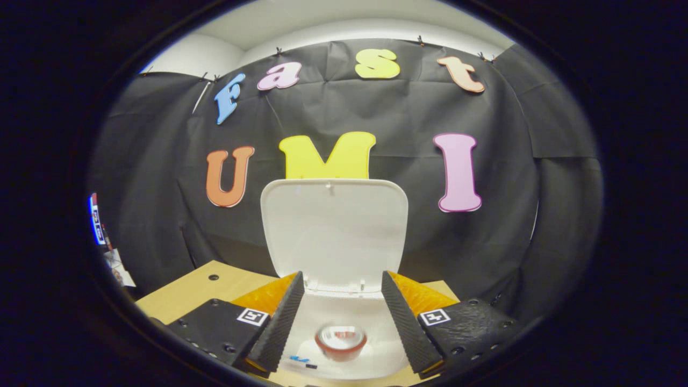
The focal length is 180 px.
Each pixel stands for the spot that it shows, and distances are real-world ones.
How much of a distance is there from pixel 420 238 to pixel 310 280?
42.2 centimetres

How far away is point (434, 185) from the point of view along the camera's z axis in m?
0.50

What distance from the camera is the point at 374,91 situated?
1.708 ft

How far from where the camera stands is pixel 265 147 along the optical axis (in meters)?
0.60

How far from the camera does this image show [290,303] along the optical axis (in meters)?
0.09

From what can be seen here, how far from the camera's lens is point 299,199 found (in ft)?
0.68

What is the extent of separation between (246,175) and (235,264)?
51.2 centimetres

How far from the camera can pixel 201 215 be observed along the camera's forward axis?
0.65 metres

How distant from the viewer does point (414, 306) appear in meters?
0.08

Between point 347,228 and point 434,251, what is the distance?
1.564ft

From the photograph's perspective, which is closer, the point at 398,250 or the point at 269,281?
the point at 398,250

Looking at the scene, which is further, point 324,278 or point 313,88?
point 313,88

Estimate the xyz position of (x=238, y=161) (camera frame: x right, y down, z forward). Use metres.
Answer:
(-0.461, -0.188, 0.625)

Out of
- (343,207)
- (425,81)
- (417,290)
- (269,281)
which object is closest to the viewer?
(417,290)

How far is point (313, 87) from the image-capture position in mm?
554

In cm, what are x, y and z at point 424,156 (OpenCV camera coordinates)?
(26.2, -16.3, 50.8)

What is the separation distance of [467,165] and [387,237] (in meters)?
0.47

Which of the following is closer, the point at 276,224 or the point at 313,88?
the point at 276,224

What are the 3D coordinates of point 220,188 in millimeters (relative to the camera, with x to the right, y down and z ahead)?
(-579, -60, 639)

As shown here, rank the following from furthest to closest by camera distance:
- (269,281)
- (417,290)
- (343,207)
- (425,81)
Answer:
(269,281) > (425,81) > (343,207) > (417,290)

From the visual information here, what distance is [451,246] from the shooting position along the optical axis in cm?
51.7

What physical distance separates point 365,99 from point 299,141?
11.97 inches

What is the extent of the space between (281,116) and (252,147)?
0.620ft
